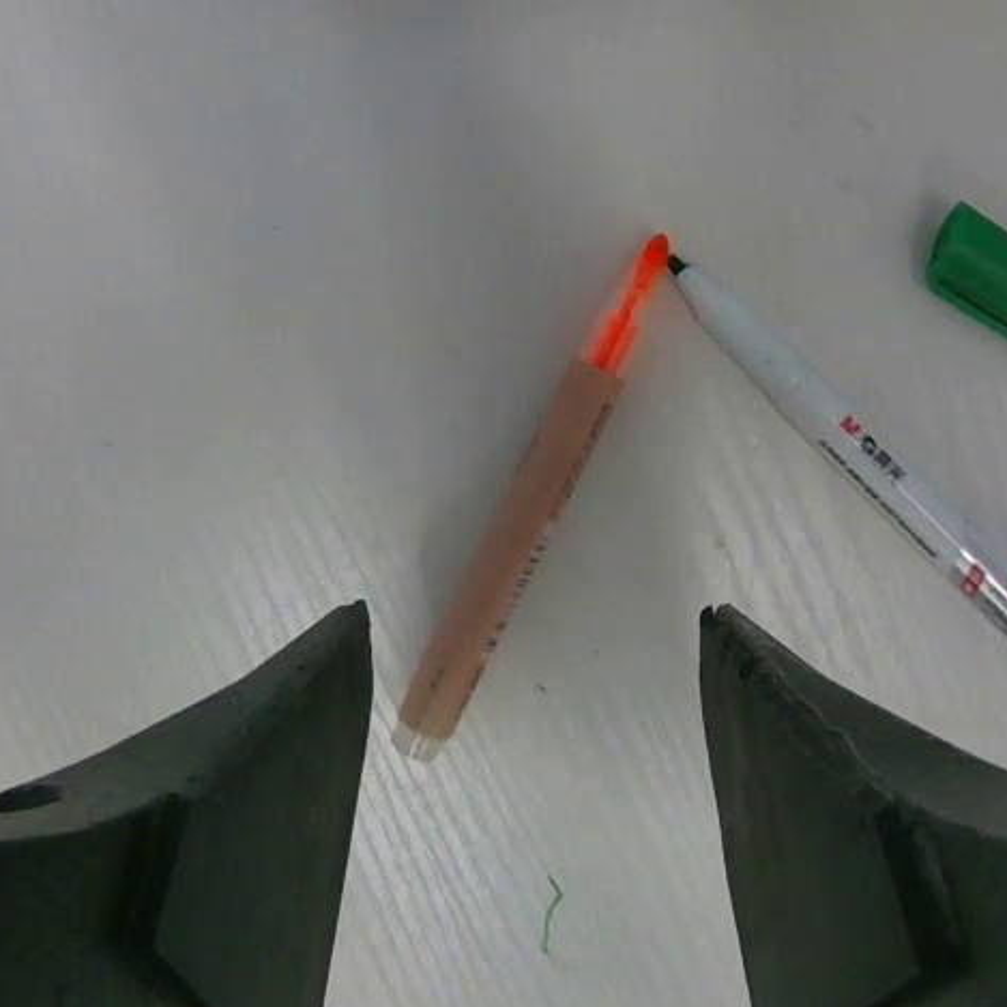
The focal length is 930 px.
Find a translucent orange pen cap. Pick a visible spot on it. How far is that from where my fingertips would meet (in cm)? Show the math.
Where the fingertips would meet: at (533, 623), depth ≈ 15.0 cm
Translucent orange pen cap: at (619, 327), depth ≈ 16.6 cm
Ahead = object depth - fingertip depth = 16.6 - 15.0 = 1.6 cm
Right of the fingertips ≈ 1.5 cm
Down from the fingertips ≈ -5.1 cm
Straight-line distance = sqrt(ahead^2 + right^2 + down^2) = sqrt(1.6^2 + 1.5^2 + (-5.1)^2) = 5.6 cm
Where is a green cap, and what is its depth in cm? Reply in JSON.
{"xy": [993, 278], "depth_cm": 16.1}
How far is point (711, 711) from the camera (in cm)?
13.8
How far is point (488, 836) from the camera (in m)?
0.187
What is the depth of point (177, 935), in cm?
7.1
